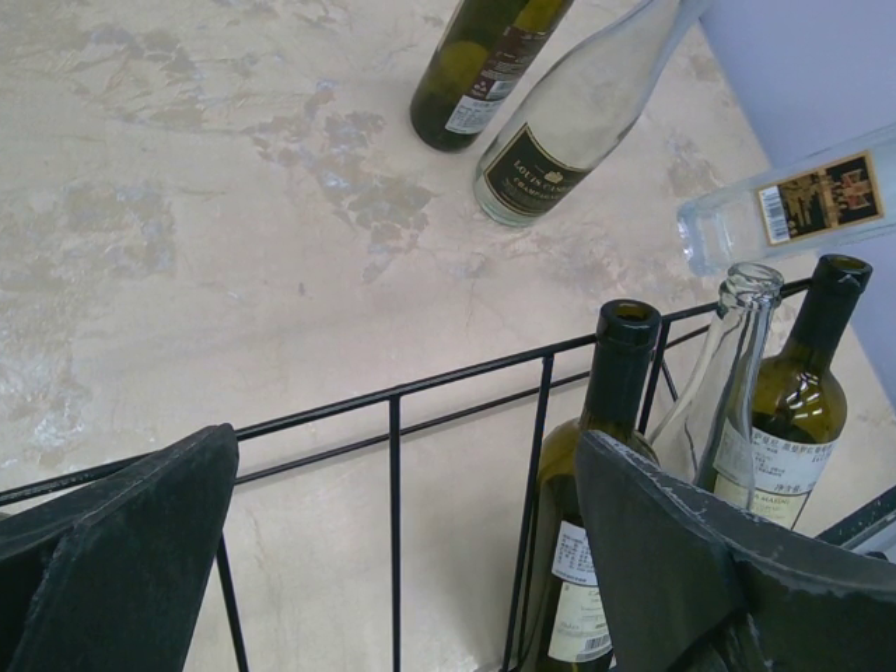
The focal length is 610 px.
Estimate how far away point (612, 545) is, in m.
0.118
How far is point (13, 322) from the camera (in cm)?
40.8
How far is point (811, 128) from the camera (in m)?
0.760
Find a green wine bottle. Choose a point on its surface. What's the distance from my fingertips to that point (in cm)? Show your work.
Where the fingertips would meet: pixel (404, 438), depth ~ 14.8 cm
Green wine bottle: pixel (499, 31), depth ~ 45.0 cm
Forward = object depth - fingertip depth = 45.0 - 14.8 = 30.2 cm
Right of the fingertips ~ 5.5 cm
Down from the fingertips ~ -25.4 cm
Straight-line distance = sqrt(forward**2 + right**2 + down**2) = sqrt(30.2**2 + 5.5**2 + (-25.4)**2) = 39.8 cm
